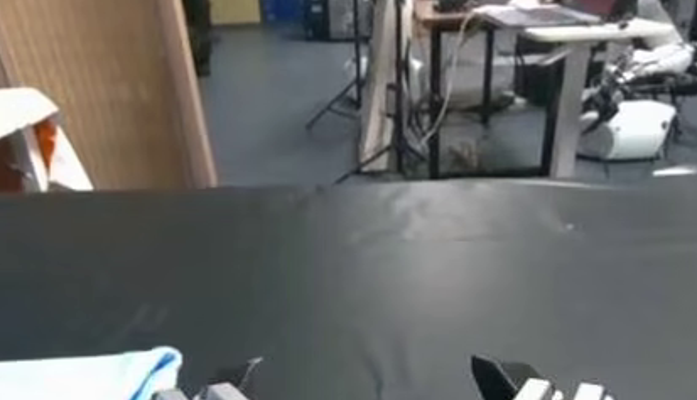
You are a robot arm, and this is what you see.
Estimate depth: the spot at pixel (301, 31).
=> Approximately 257.0 inches.
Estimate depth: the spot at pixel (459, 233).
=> Approximately 20.1 inches.
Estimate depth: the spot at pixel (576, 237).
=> Approximately 19.5 inches.
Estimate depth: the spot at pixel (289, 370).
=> Approximately 14.3 inches.
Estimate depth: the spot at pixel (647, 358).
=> Approximately 13.9 inches.
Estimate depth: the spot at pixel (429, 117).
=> Approximately 93.7 inches.
